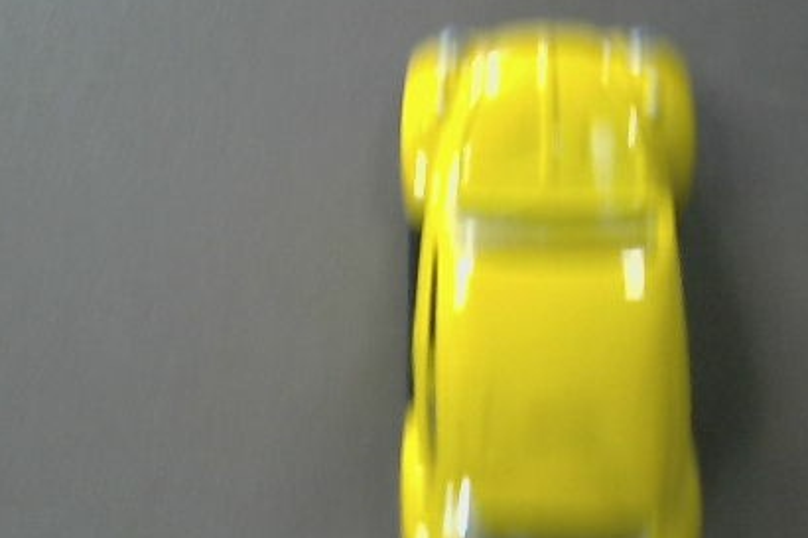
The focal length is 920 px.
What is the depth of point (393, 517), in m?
0.17
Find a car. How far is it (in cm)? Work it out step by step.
Location: (550, 487)
Edges: (412, 328), (684, 328)
Span in pixels = 684 - 412 = 272 px
Physical span ~ 4.1 cm
Depth = focal length * physical span / span in pixels = 920 * 4.1 / 272 = 13.9 cm
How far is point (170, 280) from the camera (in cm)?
17.4
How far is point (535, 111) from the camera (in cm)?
14.1
